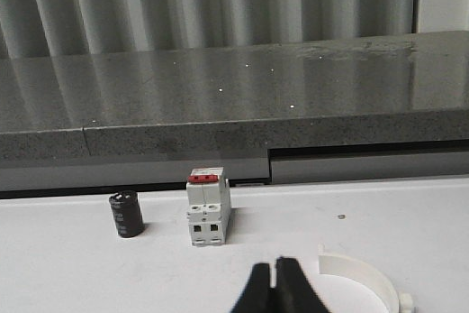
Physically, the black cylinder located at (125, 207) is about 0.052 m in length.
The scene depth at the black cylinder located at (125, 207) is 0.489 m.
